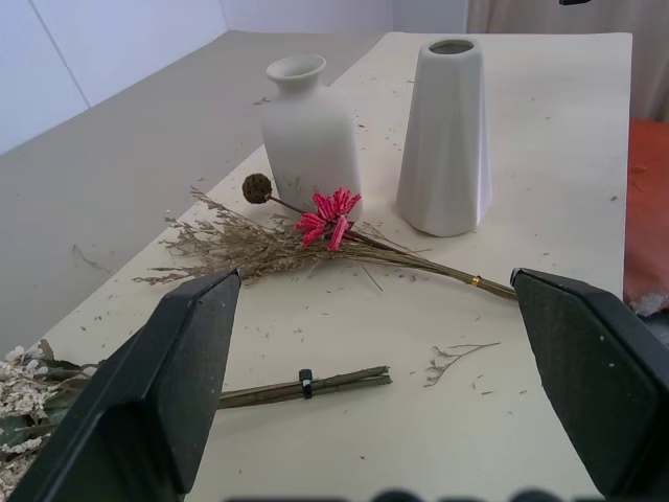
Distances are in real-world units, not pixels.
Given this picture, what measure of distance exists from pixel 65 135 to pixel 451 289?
63.7 centimetres

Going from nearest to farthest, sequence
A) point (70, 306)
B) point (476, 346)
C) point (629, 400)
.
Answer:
point (629, 400) < point (476, 346) < point (70, 306)

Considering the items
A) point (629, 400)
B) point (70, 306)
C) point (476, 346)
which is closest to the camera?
point (629, 400)

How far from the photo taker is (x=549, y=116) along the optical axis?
470mm

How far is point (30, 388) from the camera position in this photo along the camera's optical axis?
230mm

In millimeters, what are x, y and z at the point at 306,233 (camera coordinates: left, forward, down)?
(20, 305, -14)

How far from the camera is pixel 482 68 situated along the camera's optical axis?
0.884ft

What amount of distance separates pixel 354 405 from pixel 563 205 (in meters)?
0.253

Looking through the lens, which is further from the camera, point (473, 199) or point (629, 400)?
point (473, 199)

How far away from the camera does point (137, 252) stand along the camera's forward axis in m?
0.395

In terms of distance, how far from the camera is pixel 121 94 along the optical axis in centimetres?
73.3

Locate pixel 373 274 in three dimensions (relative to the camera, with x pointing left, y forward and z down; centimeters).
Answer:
(-3.1, 32.8, 1.7)

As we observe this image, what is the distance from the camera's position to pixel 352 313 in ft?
0.995

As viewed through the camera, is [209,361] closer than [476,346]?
Yes

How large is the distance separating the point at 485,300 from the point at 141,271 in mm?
289

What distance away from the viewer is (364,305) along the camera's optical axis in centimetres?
30.6

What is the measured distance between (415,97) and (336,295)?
0.508ft

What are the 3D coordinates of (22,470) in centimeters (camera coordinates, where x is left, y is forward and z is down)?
(15.7, 20.5, 10.9)

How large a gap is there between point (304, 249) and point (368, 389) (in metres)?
0.115

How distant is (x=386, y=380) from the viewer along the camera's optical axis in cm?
25.9

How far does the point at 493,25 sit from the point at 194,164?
48.75 inches

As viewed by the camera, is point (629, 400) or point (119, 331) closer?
point (629, 400)

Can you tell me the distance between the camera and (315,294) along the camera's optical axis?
321mm
